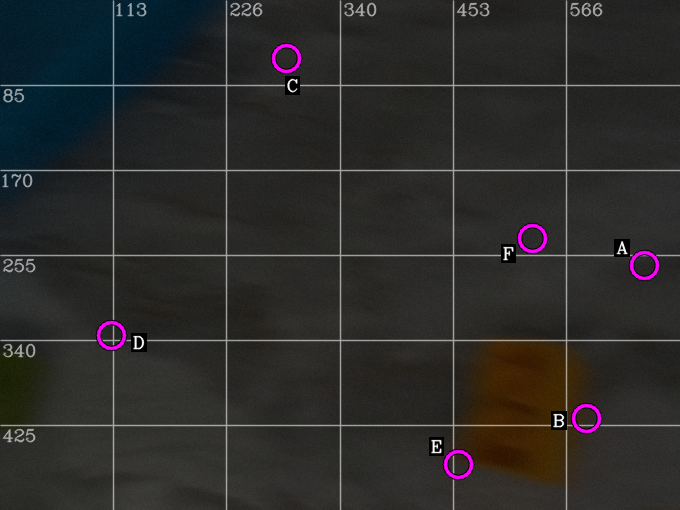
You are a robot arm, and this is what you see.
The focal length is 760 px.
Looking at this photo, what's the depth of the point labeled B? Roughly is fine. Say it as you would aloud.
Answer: Twenty-nine centimetres.
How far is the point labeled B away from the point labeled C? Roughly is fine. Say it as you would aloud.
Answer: Twenty centimetres.
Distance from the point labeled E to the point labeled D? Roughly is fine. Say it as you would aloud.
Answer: Sixteen centimetres.
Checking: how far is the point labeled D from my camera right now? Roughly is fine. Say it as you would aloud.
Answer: Thirty-three centimetres.
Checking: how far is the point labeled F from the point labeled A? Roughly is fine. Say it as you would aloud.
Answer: Four centimetres.
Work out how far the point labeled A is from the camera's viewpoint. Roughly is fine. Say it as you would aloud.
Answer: Thirty-one centimetres.
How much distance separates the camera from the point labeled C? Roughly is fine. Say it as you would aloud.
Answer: Thirty-five centimetres.
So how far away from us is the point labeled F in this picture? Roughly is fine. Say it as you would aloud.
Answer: Thirty-two centimetres.
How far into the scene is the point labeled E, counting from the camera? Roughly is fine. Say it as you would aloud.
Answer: Thirty centimetres.
